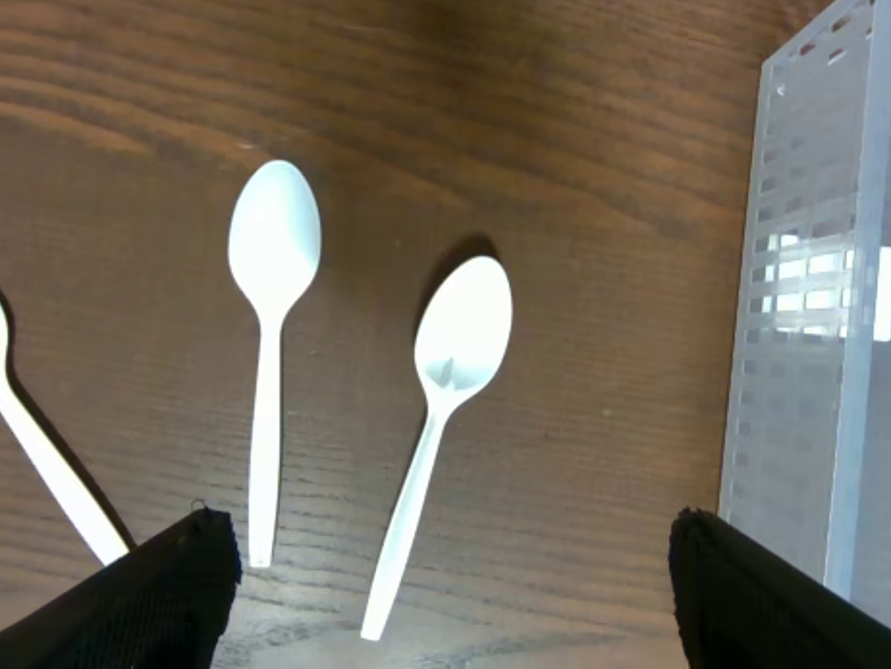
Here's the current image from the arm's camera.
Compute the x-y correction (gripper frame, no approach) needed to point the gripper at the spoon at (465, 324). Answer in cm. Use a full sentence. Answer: Move the gripper 0.9 cm to the right and 4.5 cm down.
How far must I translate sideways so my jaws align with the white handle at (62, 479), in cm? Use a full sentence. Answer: The lateral move that lines the hand up with the white handle at (62, 479) is 15.4 cm to the left.
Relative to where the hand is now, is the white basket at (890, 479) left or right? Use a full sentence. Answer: To line up with the white basket at (890, 479), the gripper must shift right.
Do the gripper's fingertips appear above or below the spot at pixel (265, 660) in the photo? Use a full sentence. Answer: The gripper's fingertips appear above the spot at pixel (265, 660) in the photo.
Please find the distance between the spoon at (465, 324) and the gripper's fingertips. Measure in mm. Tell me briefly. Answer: The spoon at (465, 324) sits 173 mm from the gripper's fingertips.
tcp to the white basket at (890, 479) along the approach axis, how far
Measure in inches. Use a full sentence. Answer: Along the gripper's pointing direction, the white basket at (890, 479) lies ahead of the fingertips by 6.6 in.
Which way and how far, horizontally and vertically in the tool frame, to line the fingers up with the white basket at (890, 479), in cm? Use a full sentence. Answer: The gripper should go 21.5 cm to the right and 12.8 cm down.
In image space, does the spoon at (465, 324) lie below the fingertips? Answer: No.
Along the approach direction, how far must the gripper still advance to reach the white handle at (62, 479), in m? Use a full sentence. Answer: The forward distance from the fingertips along the tool axis to the white handle at (62, 479) is 0.126 m.
